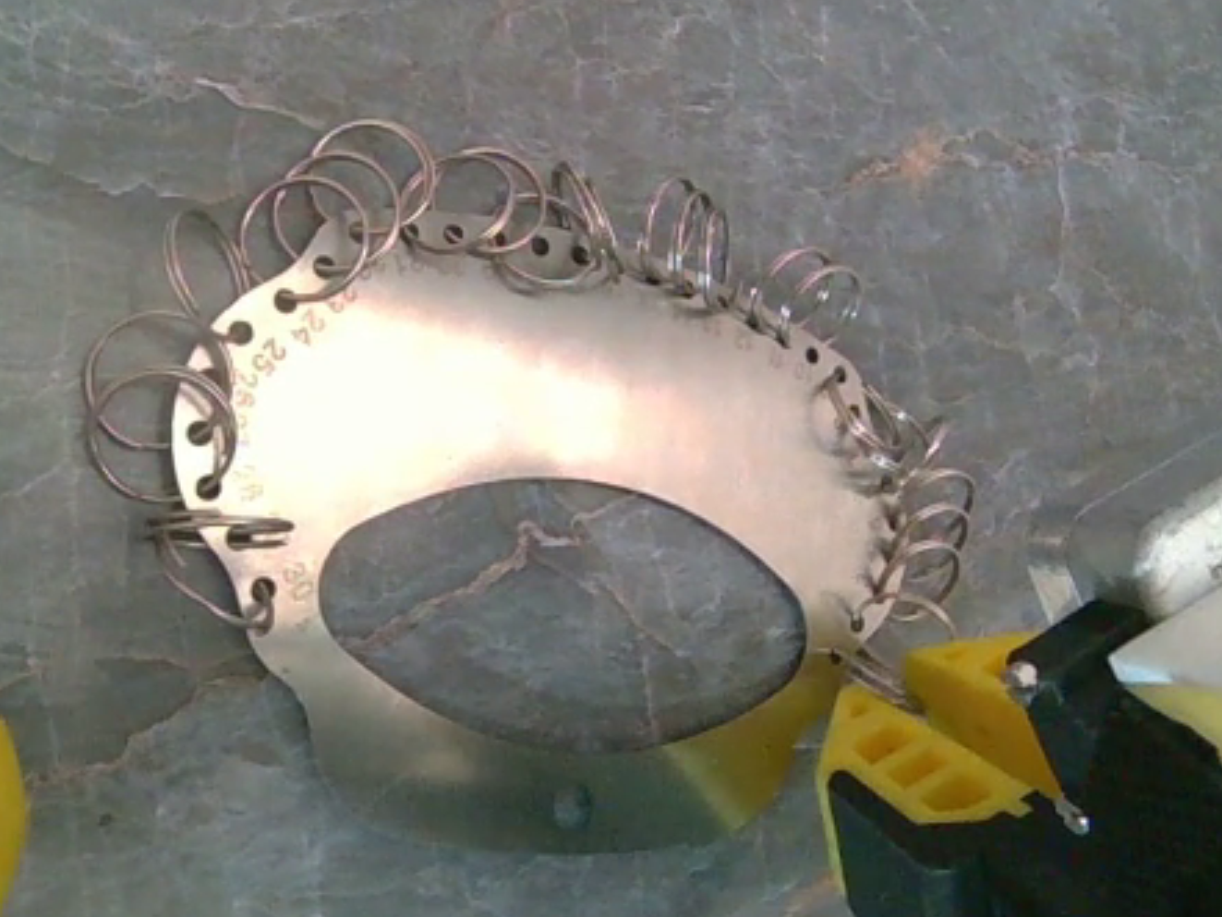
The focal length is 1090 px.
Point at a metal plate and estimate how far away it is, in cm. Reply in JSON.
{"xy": [430, 380], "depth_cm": 20.5}
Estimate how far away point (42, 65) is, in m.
0.179
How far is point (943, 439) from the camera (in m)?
0.277
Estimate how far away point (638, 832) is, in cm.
21.6
